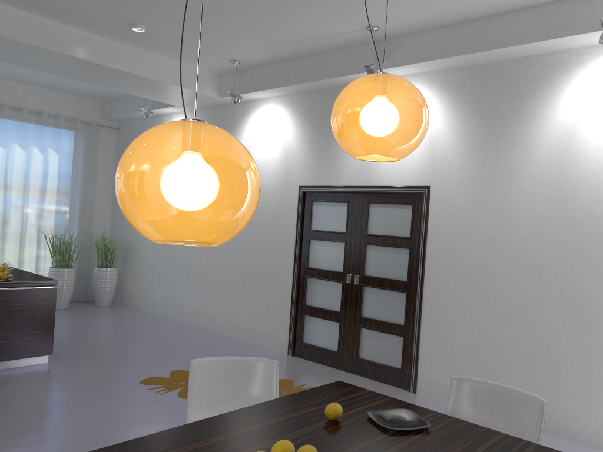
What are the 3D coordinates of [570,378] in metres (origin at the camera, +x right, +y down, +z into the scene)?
(2.18, 1.23, 4.23)

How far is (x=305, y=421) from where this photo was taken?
7.08 ft

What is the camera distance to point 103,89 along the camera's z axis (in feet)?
26.9

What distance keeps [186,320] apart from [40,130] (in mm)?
3892

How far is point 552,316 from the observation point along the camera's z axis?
4.34 meters

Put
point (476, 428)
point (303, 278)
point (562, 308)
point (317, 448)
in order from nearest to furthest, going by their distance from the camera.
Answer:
point (317, 448), point (476, 428), point (562, 308), point (303, 278)

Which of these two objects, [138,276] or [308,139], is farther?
[138,276]

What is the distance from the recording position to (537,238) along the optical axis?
445cm

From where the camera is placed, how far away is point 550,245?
438cm

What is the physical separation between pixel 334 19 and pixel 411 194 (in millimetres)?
1851

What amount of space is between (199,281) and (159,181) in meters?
6.59

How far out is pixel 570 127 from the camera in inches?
170

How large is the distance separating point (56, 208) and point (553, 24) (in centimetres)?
761

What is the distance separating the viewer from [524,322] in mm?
4494

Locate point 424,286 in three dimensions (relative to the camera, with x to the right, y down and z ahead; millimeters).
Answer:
(1215, 600, 5144)

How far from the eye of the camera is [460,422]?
2.27 metres

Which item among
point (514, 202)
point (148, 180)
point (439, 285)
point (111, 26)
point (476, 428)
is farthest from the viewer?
point (111, 26)

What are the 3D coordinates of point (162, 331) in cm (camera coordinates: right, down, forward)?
(-191, 145, 718)

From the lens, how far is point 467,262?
4862mm

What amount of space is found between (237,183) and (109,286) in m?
8.11

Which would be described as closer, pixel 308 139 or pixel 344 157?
pixel 344 157

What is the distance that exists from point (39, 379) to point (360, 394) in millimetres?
3578

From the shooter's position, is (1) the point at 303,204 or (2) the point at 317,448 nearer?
(2) the point at 317,448
